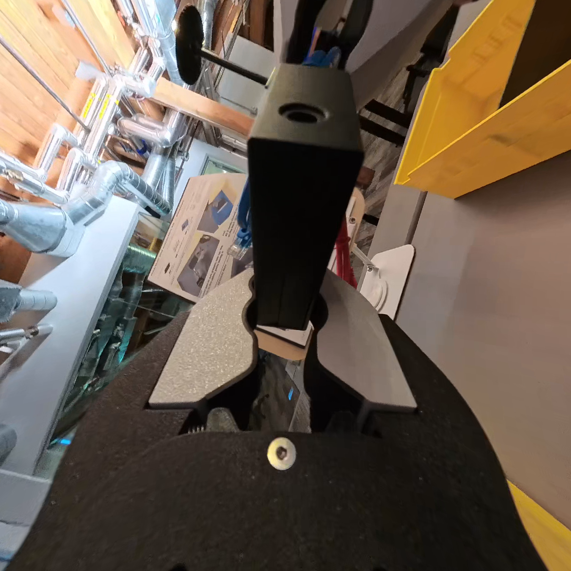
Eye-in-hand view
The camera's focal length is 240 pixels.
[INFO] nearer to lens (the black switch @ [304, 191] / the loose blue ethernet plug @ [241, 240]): The black switch.
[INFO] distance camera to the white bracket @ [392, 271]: 49.3 cm.
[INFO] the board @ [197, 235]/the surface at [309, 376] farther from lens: The board @ [197, 235].
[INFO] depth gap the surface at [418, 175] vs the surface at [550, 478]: 17.0 cm.
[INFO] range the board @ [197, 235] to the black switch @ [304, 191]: 50.9 cm.
